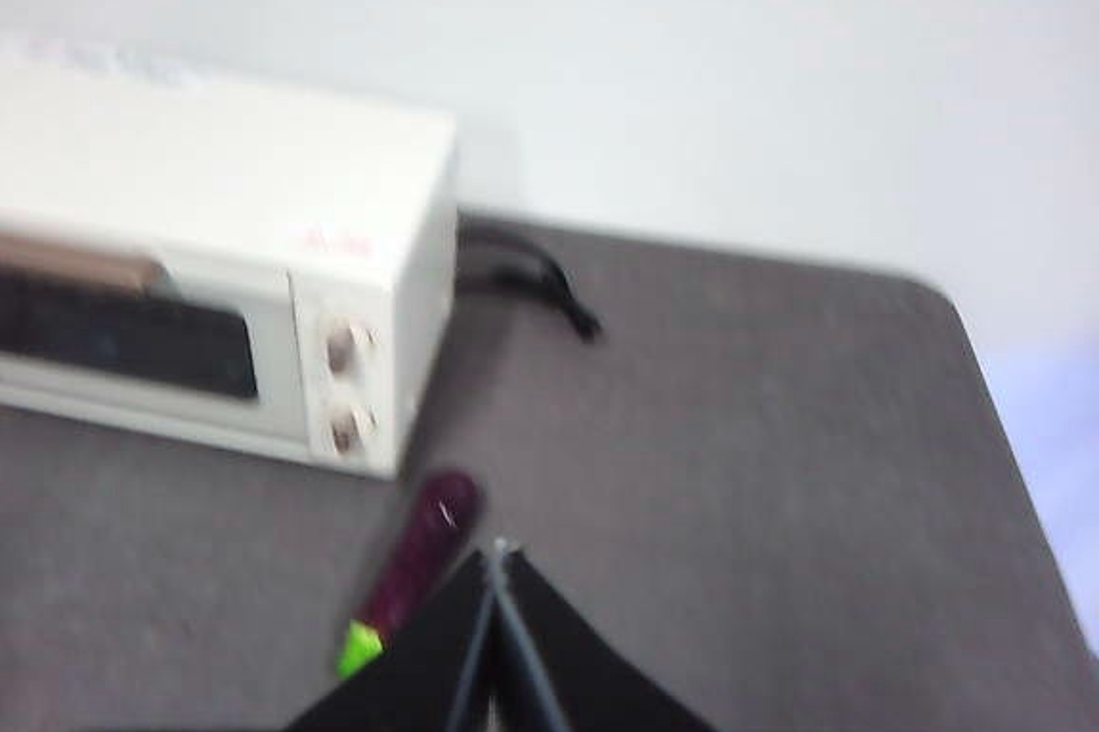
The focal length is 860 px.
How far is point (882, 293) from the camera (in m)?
0.915
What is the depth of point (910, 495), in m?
0.718
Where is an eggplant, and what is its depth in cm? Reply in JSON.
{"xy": [413, 562], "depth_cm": 57.6}
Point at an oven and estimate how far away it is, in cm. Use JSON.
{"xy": [171, 262], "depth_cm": 52.7}
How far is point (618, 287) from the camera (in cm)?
86.9
